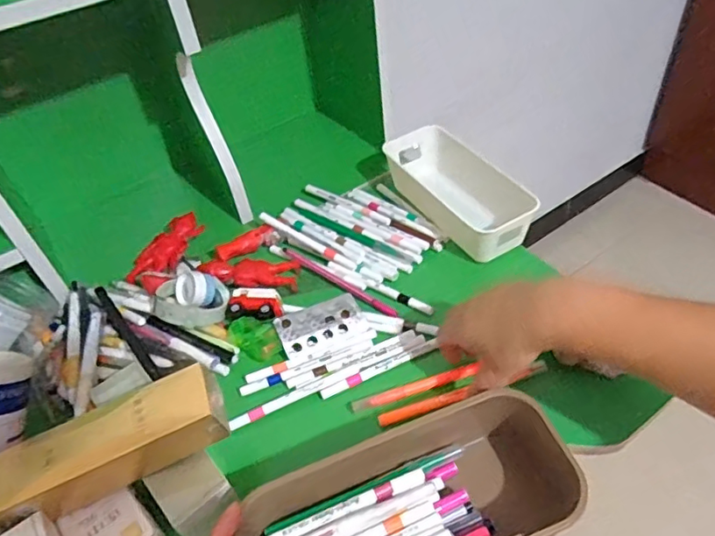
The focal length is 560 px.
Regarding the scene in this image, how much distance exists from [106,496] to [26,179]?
43.7cm

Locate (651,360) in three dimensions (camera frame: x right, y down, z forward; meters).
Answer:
(0.198, 0.062, 0.367)

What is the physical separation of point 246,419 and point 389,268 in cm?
22.4

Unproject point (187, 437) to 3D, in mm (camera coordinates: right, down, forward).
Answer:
(-136, 137, 463)

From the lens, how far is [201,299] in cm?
60.5

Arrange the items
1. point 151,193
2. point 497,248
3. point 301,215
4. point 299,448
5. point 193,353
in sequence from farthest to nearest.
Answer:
point 151,193, point 301,215, point 497,248, point 193,353, point 299,448

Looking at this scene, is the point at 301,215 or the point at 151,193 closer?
the point at 301,215

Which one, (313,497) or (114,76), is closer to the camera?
(313,497)

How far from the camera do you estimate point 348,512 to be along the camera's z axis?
16.77 inches

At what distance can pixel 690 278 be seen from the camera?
1472 millimetres

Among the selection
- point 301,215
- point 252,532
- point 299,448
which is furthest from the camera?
point 301,215

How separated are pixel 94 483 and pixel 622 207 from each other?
1.402m

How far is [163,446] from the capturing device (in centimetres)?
46.5

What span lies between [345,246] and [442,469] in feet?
0.925

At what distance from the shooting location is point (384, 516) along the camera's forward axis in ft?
1.403

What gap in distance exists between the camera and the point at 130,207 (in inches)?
31.12

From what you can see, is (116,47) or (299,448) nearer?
(299,448)

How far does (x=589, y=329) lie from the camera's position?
0.383 metres

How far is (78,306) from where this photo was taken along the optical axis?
23.80 inches

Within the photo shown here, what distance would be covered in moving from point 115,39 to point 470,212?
0.487 metres

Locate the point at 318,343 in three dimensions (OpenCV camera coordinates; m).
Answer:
(-0.039, 0.076, 0.568)

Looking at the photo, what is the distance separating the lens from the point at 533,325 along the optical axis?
1.336ft

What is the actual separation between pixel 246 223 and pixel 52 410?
29.9 cm
